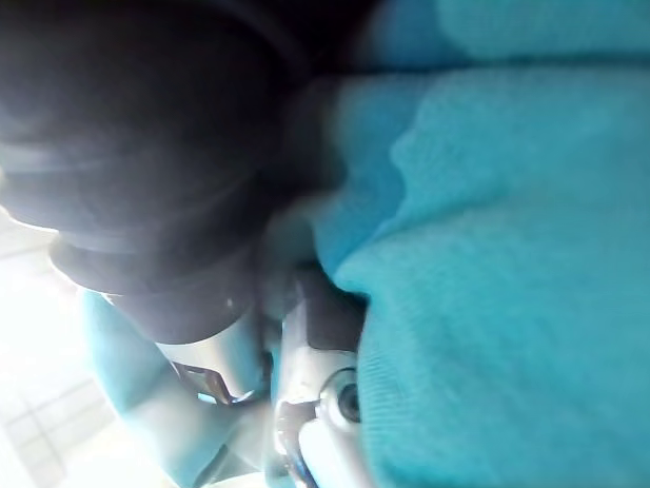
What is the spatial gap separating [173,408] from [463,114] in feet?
0.348

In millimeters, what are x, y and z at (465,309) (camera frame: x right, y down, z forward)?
(19, 9, 42)

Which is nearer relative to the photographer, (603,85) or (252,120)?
(603,85)

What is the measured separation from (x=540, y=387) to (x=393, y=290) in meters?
0.021

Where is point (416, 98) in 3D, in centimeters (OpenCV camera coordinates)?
(1.3, -2.1, 4.7)

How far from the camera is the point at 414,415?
0.041 metres

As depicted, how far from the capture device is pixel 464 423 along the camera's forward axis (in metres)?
0.037

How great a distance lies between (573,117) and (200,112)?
5.2 centimetres

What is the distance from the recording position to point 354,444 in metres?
0.050

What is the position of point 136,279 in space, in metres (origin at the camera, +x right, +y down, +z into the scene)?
(-0.038, 0.007, 0.063)

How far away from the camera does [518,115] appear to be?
0.039 metres

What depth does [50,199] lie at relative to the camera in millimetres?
54

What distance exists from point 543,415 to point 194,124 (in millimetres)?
65

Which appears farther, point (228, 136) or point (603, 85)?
point (228, 136)

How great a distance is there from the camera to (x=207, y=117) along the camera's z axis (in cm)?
5.5

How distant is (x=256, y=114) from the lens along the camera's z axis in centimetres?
6.1

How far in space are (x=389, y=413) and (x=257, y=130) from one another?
0.054 metres

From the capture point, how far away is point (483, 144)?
0.136 feet

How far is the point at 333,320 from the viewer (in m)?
0.061

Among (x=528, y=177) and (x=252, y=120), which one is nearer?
(x=528, y=177)

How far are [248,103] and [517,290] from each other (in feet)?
0.175
